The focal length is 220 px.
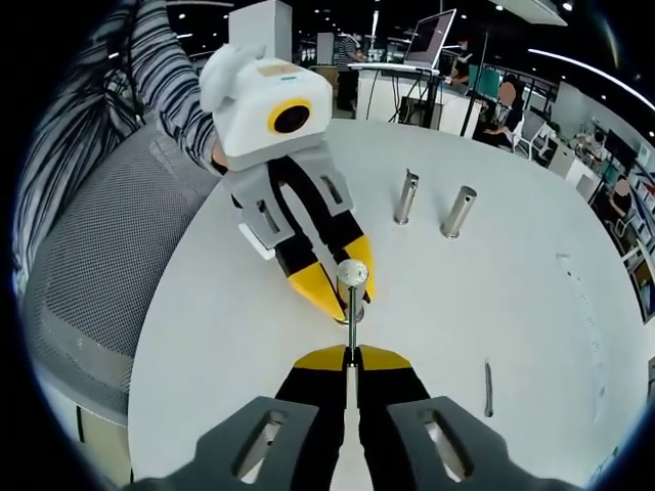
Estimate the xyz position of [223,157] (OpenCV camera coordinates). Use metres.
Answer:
(-0.090, -0.072, 0.138)

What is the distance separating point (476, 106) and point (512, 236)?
1.950 meters

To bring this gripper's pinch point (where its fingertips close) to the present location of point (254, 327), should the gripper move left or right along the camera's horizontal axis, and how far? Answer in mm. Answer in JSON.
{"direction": "left", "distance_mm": 77}

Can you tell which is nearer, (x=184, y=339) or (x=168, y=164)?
(x=184, y=339)

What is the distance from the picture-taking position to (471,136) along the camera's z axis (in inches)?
63.91

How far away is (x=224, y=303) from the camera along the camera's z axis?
0.177 m

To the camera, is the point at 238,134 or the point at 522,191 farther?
the point at 522,191

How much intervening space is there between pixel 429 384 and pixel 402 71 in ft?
2.231

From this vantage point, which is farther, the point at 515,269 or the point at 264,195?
the point at 515,269

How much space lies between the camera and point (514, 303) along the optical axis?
7.08 inches

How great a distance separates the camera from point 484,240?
0.777 ft

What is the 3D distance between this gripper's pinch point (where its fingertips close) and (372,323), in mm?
51

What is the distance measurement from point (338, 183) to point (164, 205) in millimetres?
254

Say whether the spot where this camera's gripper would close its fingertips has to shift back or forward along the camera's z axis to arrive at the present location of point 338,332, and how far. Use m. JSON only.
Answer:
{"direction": "forward", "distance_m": 0.041}

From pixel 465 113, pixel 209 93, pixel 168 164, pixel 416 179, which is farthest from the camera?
pixel 465 113

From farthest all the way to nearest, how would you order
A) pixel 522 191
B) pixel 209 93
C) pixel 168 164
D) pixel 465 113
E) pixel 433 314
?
1. pixel 465 113
2. pixel 522 191
3. pixel 168 164
4. pixel 433 314
5. pixel 209 93

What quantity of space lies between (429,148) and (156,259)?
1.734 ft

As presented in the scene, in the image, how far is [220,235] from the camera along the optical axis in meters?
0.229

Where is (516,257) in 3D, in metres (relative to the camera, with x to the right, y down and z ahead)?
(0.236, 0.010, 0.221)

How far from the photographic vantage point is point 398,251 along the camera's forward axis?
22.2cm

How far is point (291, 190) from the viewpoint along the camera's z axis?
285 millimetres

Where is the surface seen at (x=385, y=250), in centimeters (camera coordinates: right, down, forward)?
(4.6, 0.0, 22.3)

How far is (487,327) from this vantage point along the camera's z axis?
0.541 feet

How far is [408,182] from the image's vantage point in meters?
0.205

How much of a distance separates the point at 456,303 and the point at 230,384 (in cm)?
21.3

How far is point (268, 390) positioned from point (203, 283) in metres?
0.125

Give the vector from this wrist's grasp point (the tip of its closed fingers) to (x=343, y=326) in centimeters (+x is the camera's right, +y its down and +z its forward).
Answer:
(-0.2, 0.1, 4.4)
